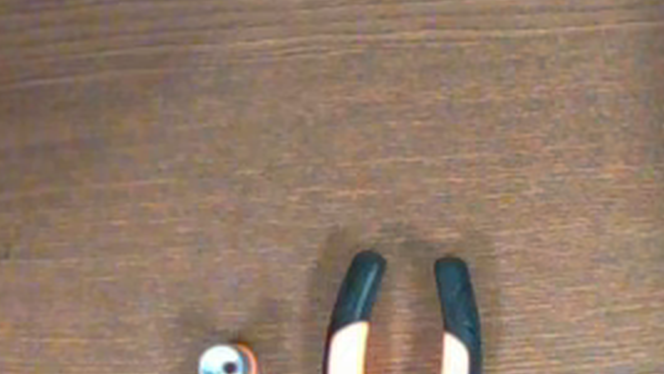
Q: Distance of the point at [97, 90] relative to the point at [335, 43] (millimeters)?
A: roughly 97 mm
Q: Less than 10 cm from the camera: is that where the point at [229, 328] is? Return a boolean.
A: false
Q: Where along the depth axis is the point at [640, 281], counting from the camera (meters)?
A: Approximately 0.275 m.
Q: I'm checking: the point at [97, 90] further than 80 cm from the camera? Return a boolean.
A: false
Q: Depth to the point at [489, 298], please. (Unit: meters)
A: About 0.285 m from the camera.
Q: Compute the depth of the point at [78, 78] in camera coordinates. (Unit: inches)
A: I'd say 13.4 in.
